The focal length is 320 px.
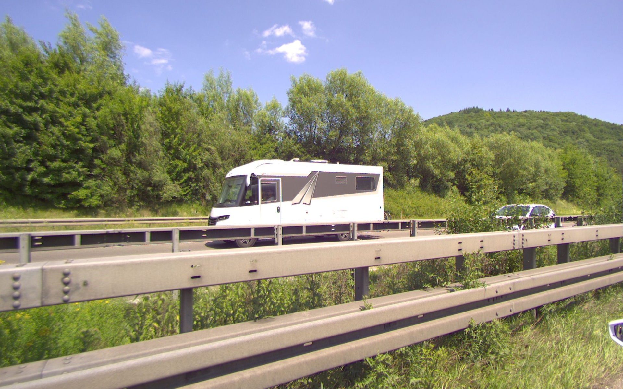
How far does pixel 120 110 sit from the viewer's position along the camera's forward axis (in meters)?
20.6

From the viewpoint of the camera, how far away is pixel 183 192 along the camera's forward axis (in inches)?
894

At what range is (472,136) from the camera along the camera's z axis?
4302cm

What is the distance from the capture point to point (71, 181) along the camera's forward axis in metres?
20.4

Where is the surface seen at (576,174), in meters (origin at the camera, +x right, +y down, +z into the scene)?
(44.37, -3.68, 54.03)

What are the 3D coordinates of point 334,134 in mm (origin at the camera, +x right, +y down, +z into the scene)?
(1903, -5628, 30081)

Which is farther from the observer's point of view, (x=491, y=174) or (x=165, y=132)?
(x=491, y=174)

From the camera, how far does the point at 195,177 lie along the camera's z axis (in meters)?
22.9

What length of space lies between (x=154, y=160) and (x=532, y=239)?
21.4 meters

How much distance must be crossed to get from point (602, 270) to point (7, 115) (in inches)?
981

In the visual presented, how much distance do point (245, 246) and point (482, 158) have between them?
3858 centimetres

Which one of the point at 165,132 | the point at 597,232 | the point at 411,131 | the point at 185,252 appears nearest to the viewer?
the point at 597,232

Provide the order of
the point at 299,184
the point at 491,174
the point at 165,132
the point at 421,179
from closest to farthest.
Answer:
the point at 299,184, the point at 165,132, the point at 421,179, the point at 491,174

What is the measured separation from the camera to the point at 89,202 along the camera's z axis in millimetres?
19497

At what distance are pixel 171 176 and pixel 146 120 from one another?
176 inches

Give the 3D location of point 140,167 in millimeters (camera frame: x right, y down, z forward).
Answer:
(-11260, -1836, 20718)

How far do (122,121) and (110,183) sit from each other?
158 inches

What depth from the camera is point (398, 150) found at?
3664 centimetres

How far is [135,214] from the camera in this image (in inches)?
782

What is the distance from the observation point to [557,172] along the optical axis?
52728 mm

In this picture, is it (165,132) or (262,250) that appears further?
(165,132)

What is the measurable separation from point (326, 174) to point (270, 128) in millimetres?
20528

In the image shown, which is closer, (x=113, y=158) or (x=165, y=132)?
(x=113, y=158)
